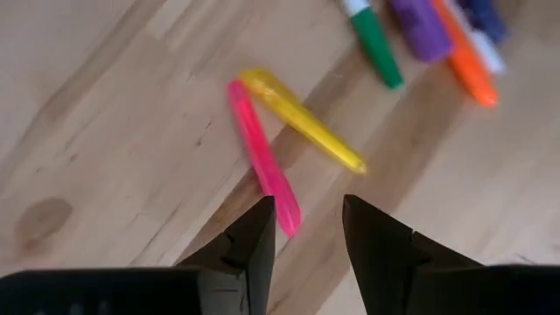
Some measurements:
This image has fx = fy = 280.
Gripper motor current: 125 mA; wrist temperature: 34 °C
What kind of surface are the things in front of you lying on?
A wooden surface
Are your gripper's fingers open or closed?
They are open, with a gap between them.
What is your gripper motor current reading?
My gripper motor current is 125 mA.
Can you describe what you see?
My black gripper fingers are over a wooden surface where several brightly coloured, marker-like objects are lying, including a pink one and a yellow one.
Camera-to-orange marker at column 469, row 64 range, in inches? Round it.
Around 7 inches.
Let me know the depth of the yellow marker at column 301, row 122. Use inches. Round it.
Around 6 inches.
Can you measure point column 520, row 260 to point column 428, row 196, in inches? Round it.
Around 4 inches.
